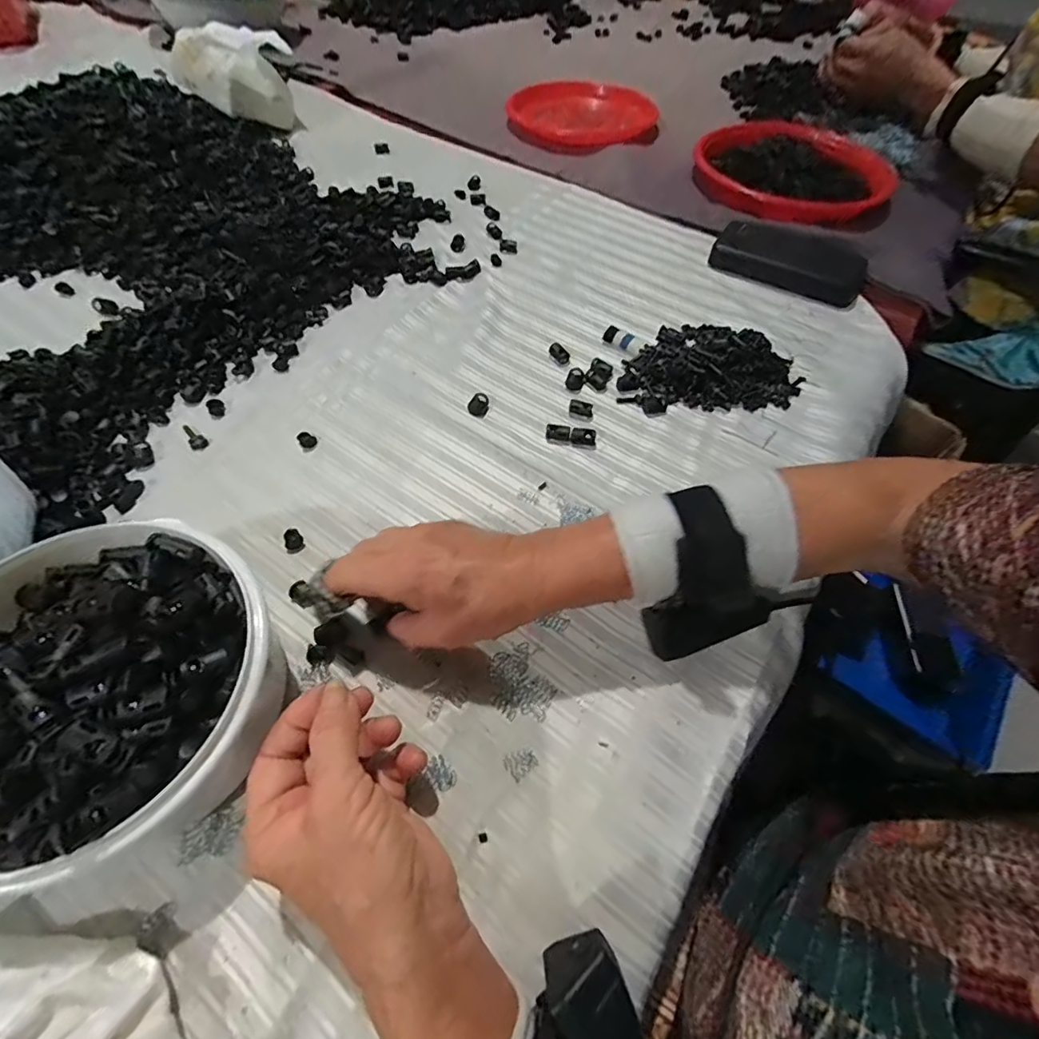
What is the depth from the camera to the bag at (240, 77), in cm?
68.9
